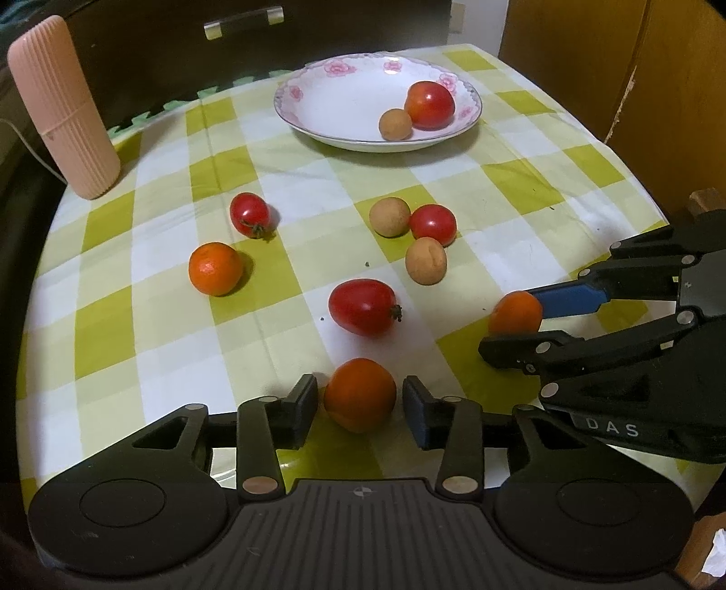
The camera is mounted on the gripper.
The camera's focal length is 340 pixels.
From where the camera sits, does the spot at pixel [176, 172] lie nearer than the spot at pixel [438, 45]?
yes
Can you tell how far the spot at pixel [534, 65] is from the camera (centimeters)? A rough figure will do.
Looking through the camera, the spot at pixel [534, 65] is about 66 cm away.
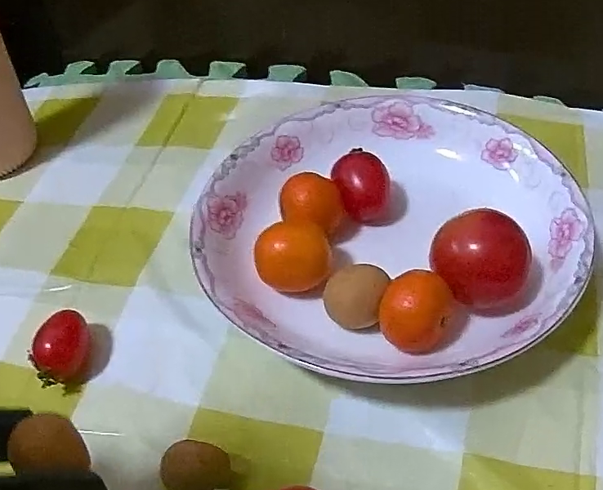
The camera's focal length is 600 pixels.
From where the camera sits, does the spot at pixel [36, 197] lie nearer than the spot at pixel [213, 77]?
yes
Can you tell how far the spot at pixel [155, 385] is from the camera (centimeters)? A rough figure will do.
Looking through the camera, the spot at pixel [155, 385] is about 26 cm away.
